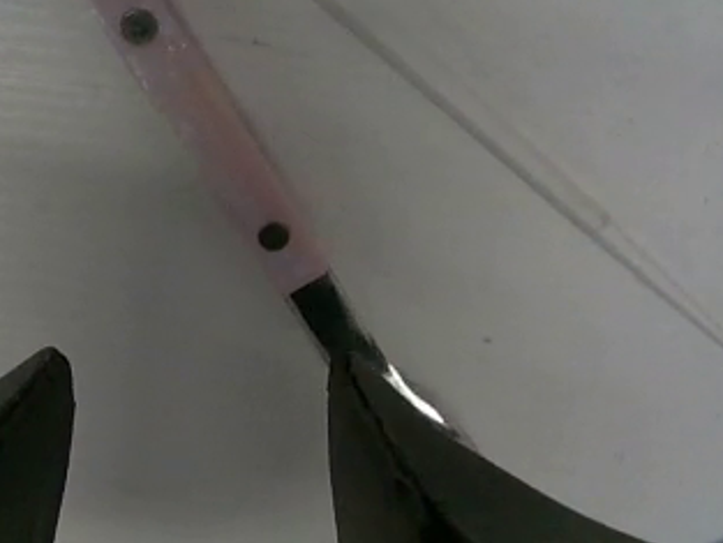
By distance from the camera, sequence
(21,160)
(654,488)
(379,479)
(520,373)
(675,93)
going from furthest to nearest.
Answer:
(654,488) → (520,373) → (675,93) → (21,160) → (379,479)

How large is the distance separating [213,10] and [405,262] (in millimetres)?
66

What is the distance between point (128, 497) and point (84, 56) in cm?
10.4

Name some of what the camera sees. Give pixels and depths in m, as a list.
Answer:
- thin white chopstick [419, 49]: 0.175 m
- pink-handled utensil [132, 17]: 0.161 m

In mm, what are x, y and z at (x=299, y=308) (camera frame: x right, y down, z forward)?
(-14, 8, 195)

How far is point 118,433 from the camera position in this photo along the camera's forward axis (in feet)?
0.655

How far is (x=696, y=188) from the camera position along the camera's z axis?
0.200m

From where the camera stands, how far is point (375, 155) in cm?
18.3

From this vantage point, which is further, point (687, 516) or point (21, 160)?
point (687, 516)

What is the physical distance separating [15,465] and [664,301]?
15.3 cm

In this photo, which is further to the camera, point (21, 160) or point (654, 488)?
point (654, 488)

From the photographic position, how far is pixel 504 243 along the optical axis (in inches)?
7.77

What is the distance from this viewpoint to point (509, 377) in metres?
0.213

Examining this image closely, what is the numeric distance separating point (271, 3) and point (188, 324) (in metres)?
0.069

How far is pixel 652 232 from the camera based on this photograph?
203 millimetres

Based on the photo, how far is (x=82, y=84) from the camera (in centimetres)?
16.5

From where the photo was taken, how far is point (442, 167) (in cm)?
18.7

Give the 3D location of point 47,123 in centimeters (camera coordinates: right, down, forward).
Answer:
(-6.0, -2.8, 16.7)
